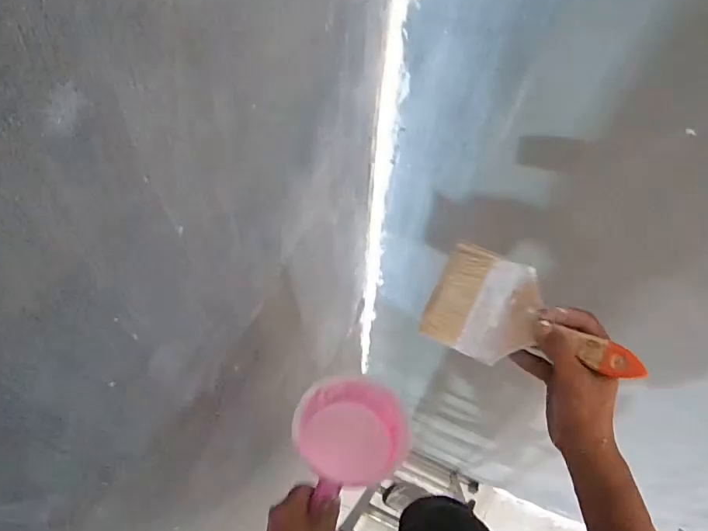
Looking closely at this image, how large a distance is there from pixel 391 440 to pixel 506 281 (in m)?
0.290

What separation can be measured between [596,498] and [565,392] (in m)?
0.107

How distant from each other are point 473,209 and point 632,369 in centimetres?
39.2

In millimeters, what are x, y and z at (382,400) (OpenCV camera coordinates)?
(35, 173, 600)

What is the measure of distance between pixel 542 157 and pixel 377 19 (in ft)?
0.868

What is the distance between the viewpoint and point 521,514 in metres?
2.004

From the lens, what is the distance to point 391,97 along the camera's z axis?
2.024ft

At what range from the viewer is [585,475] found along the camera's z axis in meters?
0.357

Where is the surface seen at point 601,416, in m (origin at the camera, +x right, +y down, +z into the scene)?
(0.208, 0.129, 0.354)

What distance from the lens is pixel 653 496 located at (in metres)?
1.122

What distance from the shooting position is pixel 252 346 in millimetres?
612

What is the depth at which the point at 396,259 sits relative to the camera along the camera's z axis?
0.933 meters

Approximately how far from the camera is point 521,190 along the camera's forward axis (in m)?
0.615

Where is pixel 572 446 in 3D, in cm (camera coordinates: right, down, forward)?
(18.9, 15.9, 36.8)

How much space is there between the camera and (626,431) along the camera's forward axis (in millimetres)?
927

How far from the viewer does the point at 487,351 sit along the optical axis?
16.76 inches
